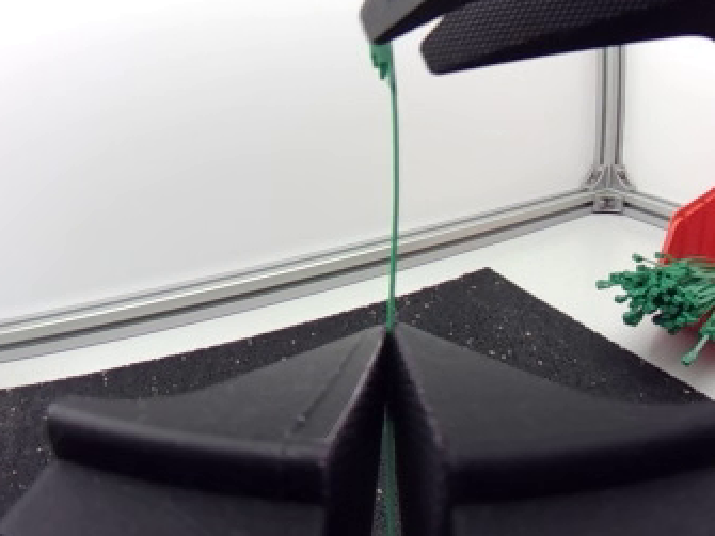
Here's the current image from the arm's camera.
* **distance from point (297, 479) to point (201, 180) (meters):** 0.551
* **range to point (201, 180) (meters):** 0.547
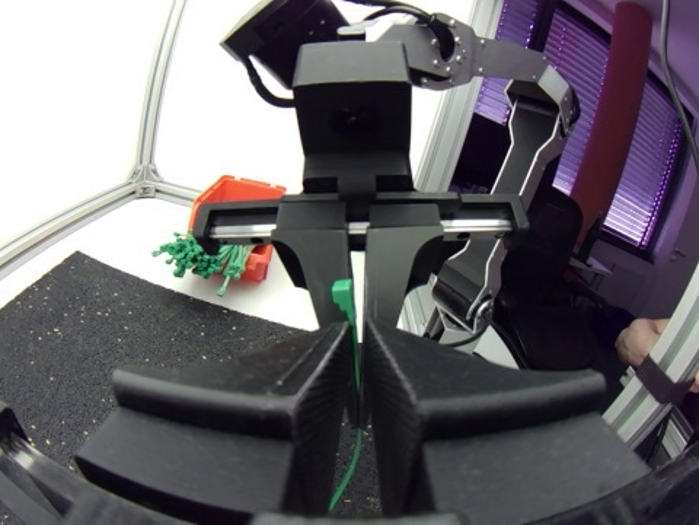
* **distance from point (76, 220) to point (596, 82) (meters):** 3.378
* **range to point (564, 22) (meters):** 1.743
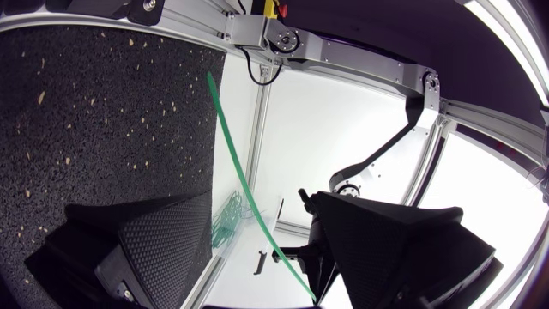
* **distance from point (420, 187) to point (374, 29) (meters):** 2.409
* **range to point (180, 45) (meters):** 0.218
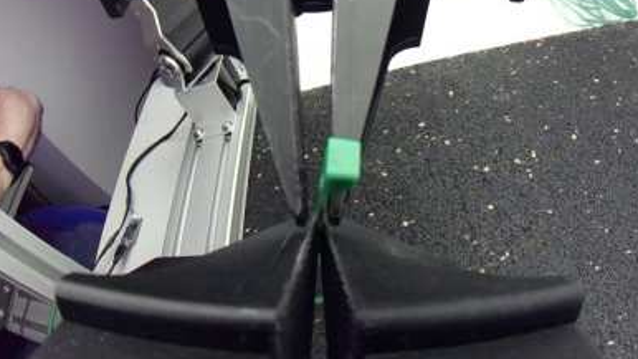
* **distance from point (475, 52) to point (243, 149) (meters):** 0.298
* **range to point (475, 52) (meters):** 0.407
